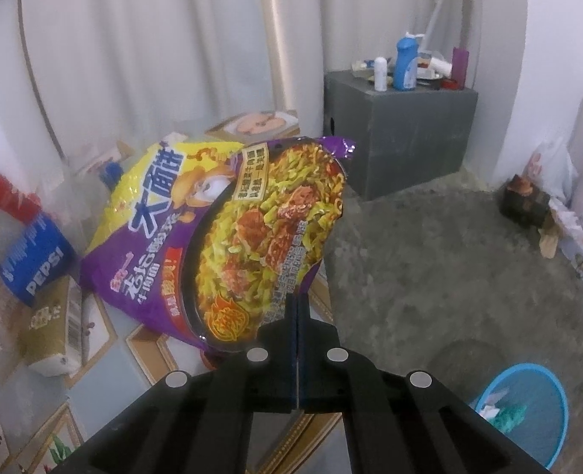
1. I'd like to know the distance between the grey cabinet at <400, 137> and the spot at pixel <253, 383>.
Approx. 84.2 cm.
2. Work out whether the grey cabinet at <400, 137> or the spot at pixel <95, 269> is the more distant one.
The grey cabinet at <400, 137>.
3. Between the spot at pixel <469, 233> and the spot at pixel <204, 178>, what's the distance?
Approx. 84.1 cm.
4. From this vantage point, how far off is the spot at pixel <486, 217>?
Approx. 76.0 cm.
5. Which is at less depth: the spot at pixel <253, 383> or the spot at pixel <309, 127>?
The spot at pixel <253, 383>.
